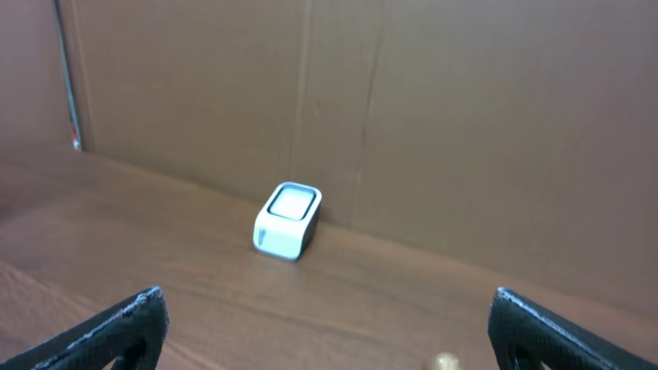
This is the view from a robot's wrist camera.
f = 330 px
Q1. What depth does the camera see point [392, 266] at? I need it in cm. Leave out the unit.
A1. 58.4

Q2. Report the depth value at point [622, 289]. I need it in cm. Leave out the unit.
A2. 53.7

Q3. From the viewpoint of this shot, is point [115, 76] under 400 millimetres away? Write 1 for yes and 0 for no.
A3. 0

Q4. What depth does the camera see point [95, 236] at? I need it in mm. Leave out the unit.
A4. 564

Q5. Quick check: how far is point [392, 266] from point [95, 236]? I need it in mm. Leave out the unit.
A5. 513

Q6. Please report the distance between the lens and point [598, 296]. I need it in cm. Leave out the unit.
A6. 55.3

